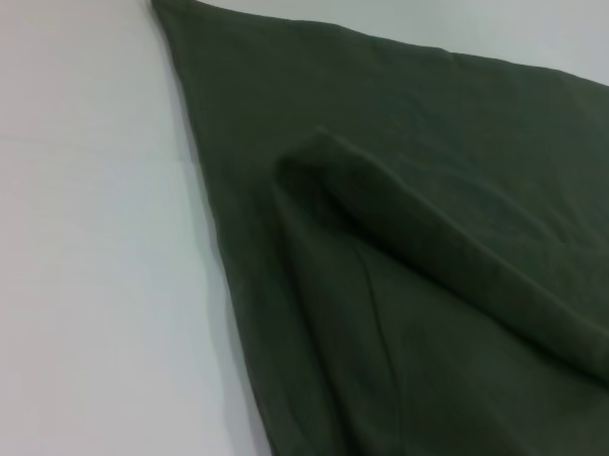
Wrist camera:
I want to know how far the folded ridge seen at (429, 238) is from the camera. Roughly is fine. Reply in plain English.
The depth is 0.30 metres.
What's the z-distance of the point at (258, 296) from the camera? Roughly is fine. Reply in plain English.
The point at (258, 296) sits about 0.26 metres away.
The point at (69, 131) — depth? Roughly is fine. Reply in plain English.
Estimated at 0.30 metres.
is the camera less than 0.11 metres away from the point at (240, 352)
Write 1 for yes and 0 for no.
0
